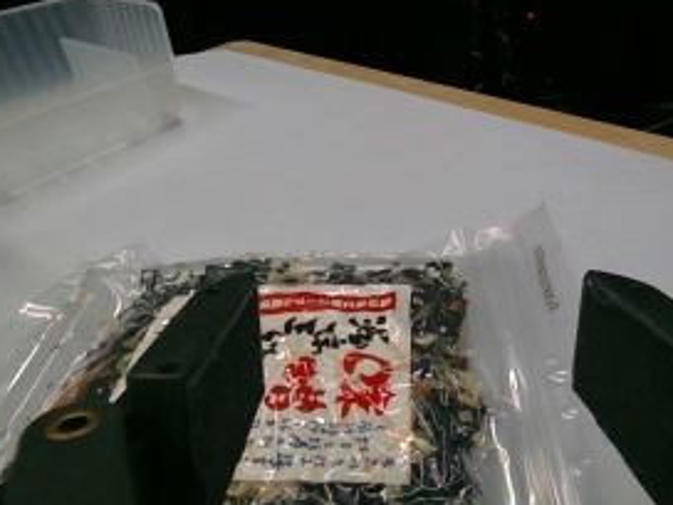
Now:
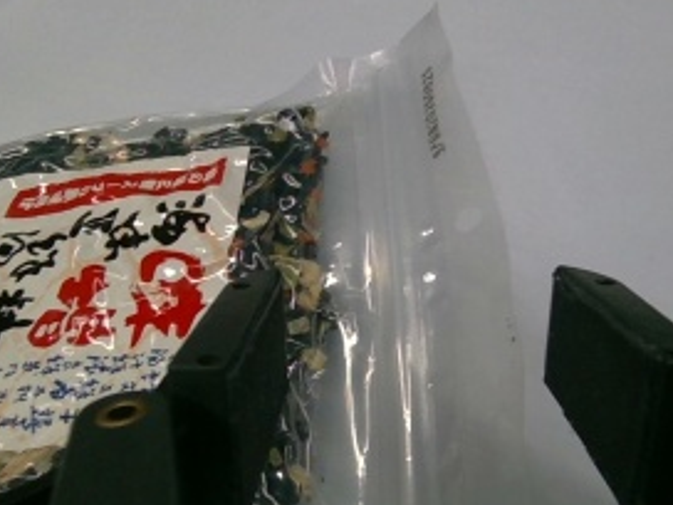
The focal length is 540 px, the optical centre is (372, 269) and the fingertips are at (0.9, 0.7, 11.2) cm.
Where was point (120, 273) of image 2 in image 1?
[325, 365]
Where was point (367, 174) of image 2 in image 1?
[500, 316]
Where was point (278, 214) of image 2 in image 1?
[440, 336]
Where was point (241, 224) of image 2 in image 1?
[413, 340]
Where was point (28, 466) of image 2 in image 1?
[277, 493]
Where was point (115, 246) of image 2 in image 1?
[319, 345]
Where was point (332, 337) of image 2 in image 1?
[492, 427]
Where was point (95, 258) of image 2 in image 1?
[305, 352]
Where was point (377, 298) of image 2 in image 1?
[518, 404]
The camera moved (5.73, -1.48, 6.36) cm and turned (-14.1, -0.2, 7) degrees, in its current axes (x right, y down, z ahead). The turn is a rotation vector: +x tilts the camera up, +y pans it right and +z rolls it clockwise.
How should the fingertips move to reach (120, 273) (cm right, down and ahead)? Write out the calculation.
Same point in image 1: (325, 365)
Lens distortion: small
With the camera's turn undone = (325, 365) rotated by (14.1, 0.2, -7) degrees = (331, 236)
Parallax in x = 331 − 120 = 211 px
Pixels from centre = 331 − 372 = -41 px
Depth = (focal length × move right − pixels from centre × move ahead) ÷ parallax = (540 × 5.73 − (-41) × 6.36) ÷ 211 = (3094.2 − (-260.76)) ÷ 211 = 3354.96 ÷ 211 = 15.9 cm
Right of the camera = (x − centre x) × depth ÷ focal length = (120 − 372) × 15.9 ÷ 540 = -7.4 cm
Down from the camera = (y − centre y) × depth ÷ focal length = (273 − 269) × 15.9 ÷ 540 = 0.1 cm
Offset = (right, down, depth) − fingertips = (-7.4, 0.1, 15.9) − (0.9, 0.7, 11.2) = (-8.3, -0.6, 4.7) cm
Between the fingers? no
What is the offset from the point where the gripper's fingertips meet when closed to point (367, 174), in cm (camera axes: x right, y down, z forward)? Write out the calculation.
Same point in image 1: (500, 316)
Lens distortion: small
With the camera's turn undone = (500, 316) rotated by (14.1, 0.2, -7) degrees = (500, 166)
Parallax in x = 500 − 367 = 133 px
Pixels from centre = 500 − 372 = 128 px
Depth = (focal length × move right − pixels from centre × move ahead) ÷ parallax = (540 × 5.73 − 128 × 6.36) ÷ 133 = (3094.2 − 814.08) ÷ 133 = 2280.12 ÷ 133 = 17.1 cm
Right of the camera = (x − centre x) × depth ÷ focal length = (367 − 372) × 17.1 ÷ 540 = -0.2 cm
Down from the camera = (y − centre y) × depth ÷ focal length = (174 − 269) × 17.1 ÷ 540 = -3.0 cm
Offset = (right, down, depth) − fingertips = (-0.2, -3.0, 17.1) − (0.9, 0.7, 11.2) = (-1.1, -3.7, 5.9) cm
Between the fingers? no
